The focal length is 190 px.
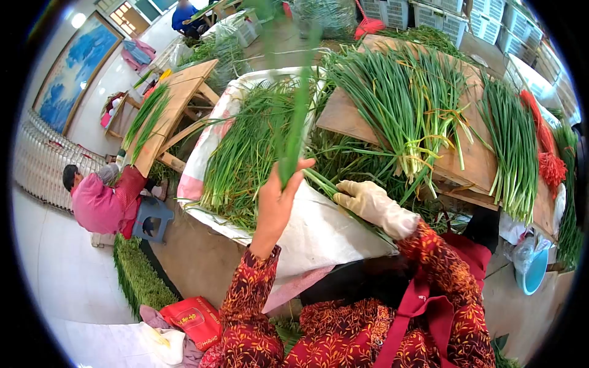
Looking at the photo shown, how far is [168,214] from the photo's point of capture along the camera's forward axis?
1109mm

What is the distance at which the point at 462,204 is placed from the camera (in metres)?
0.589

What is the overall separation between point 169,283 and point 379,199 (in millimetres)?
1542

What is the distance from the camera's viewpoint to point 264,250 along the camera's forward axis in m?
0.269

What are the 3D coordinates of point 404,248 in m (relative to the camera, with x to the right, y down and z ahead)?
(0.168, 0.106, 0.259)

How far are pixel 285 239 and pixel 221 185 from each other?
43.5 cm

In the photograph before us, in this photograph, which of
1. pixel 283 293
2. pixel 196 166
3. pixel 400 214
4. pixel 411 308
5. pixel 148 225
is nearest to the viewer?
pixel 411 308

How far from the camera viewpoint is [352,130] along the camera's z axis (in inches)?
15.76

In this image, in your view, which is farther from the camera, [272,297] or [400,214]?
[272,297]

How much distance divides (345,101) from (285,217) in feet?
1.049

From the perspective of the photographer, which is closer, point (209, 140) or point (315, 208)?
point (315, 208)

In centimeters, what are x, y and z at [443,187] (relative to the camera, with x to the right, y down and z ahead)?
(34.9, 1.1, 36.6)

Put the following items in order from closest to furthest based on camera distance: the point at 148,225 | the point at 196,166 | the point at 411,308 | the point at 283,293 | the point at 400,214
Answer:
the point at 411,308
the point at 400,214
the point at 283,293
the point at 196,166
the point at 148,225

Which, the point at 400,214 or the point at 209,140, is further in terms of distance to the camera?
the point at 209,140

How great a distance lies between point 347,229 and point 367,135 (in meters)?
0.206

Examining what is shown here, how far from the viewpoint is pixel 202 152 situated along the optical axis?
27.92 inches

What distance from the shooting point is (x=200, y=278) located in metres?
0.906

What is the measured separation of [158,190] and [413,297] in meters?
1.588

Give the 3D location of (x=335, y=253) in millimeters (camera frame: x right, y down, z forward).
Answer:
(68, 137, 345)

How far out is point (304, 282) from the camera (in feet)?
1.186

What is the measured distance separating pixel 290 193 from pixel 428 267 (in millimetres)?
262

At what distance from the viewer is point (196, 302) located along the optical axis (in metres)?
0.749

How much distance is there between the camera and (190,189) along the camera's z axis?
2.188 feet
